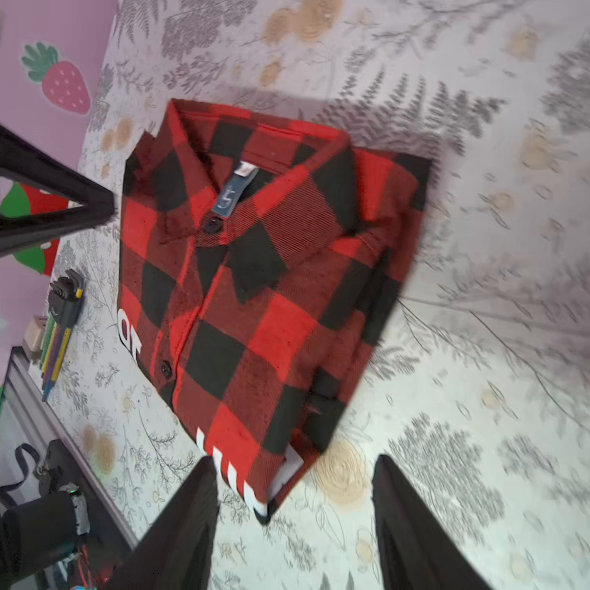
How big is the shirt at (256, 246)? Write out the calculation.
Real size ≈ 19.8 cm
Edges: (193, 438), (299, 120)
Apparent size = √((299 - 193)² + (438 - 120)²) = 335 px
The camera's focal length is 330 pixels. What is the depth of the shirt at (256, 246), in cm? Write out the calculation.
Depth = focal length · real size / apparent size = 330 · 19.8 / 335 = 19.5 cm
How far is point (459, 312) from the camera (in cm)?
18.2
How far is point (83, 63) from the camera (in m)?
0.497
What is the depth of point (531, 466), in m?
0.158
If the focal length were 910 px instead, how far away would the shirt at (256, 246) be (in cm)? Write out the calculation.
Depth = focal length · real size / apparent size = 910 · 19.8 / 335 = 53.8 cm
